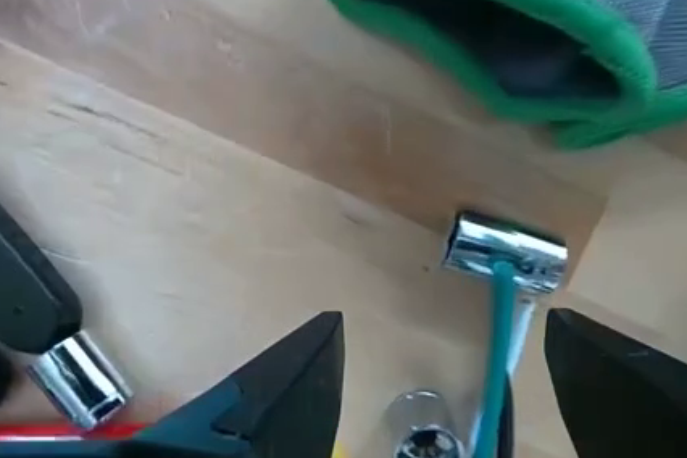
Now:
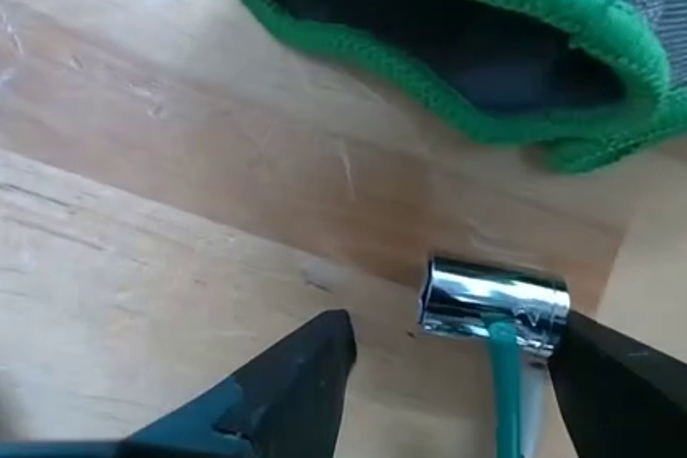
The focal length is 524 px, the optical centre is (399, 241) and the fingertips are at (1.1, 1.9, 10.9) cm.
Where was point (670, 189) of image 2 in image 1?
[648, 169]
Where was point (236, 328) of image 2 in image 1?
[285, 249]
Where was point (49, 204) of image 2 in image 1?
[139, 133]
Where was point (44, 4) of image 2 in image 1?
out of view
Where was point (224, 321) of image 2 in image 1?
[276, 243]
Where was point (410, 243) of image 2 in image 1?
[432, 191]
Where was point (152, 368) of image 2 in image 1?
[215, 276]
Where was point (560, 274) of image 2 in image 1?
[560, 233]
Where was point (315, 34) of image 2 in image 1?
[377, 14]
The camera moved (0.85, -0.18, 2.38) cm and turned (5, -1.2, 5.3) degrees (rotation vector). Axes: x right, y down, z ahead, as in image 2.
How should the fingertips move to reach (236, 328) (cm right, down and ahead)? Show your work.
In image 1: (285, 249)
Lens distortion: small
With the camera's turn undone = (285, 249) rotated by (-5, 1.2, -5.3) degrees = (299, 305)
Shift in x = 299 - 236 = 63 px
Pixels from centre = 299 - 399 = -100 px
Depth = (focal length * move right - pixels from centre * move ahead) / shift = (524 * 0.85 - (-100) * 2.38) / 63 = (445.4 - (-238)) / 63 = 683.4 / 63 = 10.8 cm
Right of the camera = (x - centre x) * depth / focal length = (236 - 399) * 10.8 / 524 = -3.4 cm
Down from the camera = (y - centre y) * depth / focal length = (328 - 241) * 10.8 / 524 = 1.8 cm
From the fingertips = (right, down, depth) - fingertips = (-3.4, 1.8, 10.8) - (1.1, 1.9, 10.9) = (-4.5, -0.1, -0.1) cm
If I closed now, would that point be between the fingertips? maybe
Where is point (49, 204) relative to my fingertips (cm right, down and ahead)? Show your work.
In image 1: (139, 133)
Lens distortion: small
With the camera's turn undone = (139, 133) rotated by (-5, 1.2, -5.3) degrees = (149, 204)
Shift in x = 149 - 49 = 100 px
Pixels from centre = 149 - 399 = -250 px
Depth = (focal length * move right - pixels from centre * move ahead) / shift = (524 * 0.85 - (-250) * 2.38) / 100 = (445.4 - (-595)) / 100 = 1040.4 / 100 = 10.4 cm
Right of the camera = (x - centre x) * depth / focal length = (49 - 399) * 10.4 / 524 = -6.9 cm
Down from the camera = (y - centre y) * depth / focal length = (204 - 241) * 10.4 / 524 = -0.7 cm
From the fingertips = (right, down, depth) - fingertips = (-6.9, -0.7, 10.4) - (1.1, 1.9, 10.9) = (-8.0, -2.6, -0.5) cm
If I closed now, would that point be between the fingertips? no
